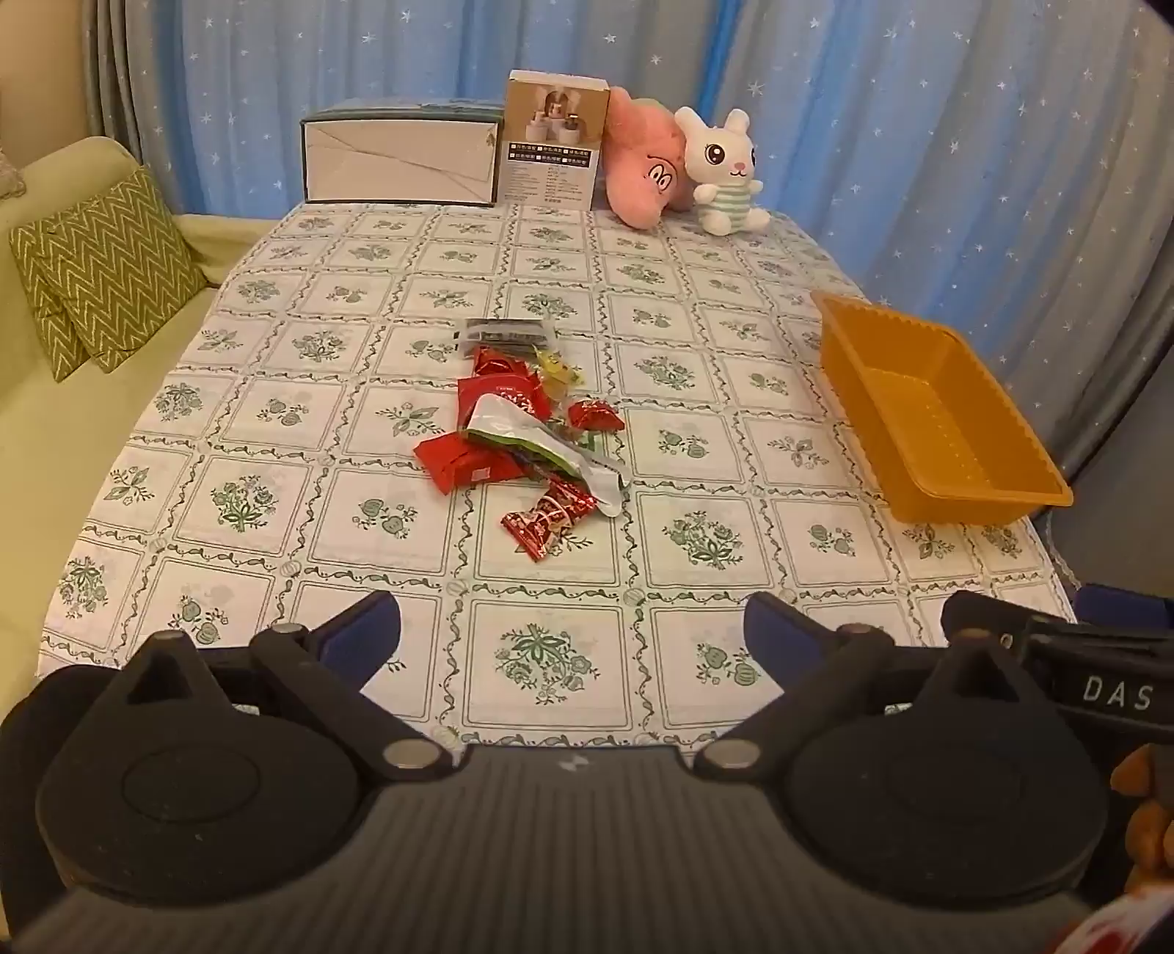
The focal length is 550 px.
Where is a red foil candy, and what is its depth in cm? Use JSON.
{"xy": [564, 505], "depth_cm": 33.5}
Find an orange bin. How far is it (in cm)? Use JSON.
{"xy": [952, 452], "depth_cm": 45.9}
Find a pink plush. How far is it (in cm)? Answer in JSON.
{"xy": [646, 177], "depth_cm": 66.9}
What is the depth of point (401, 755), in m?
0.059
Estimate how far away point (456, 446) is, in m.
0.342
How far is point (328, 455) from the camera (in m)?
0.353
